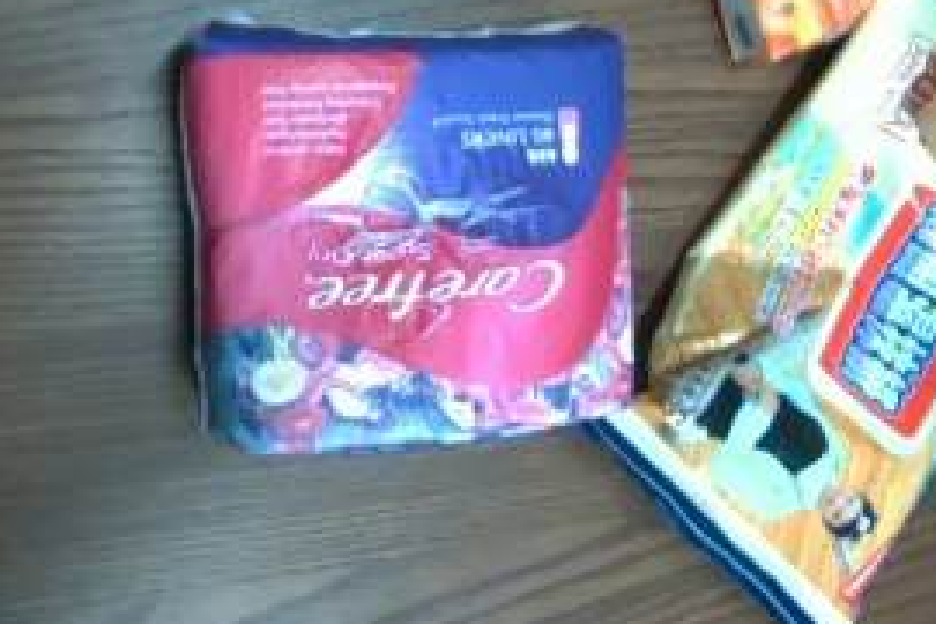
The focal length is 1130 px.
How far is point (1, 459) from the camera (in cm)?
35.3
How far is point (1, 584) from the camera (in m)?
0.36
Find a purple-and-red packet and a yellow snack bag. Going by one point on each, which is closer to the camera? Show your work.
Purple-and-red packet: pixel (403, 161), depth ≈ 31.8 cm
Yellow snack bag: pixel (837, 320), depth ≈ 38.7 cm
Depths: 31.8 < 38.7
Closer to the camera: purple-and-red packet
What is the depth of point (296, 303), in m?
0.31
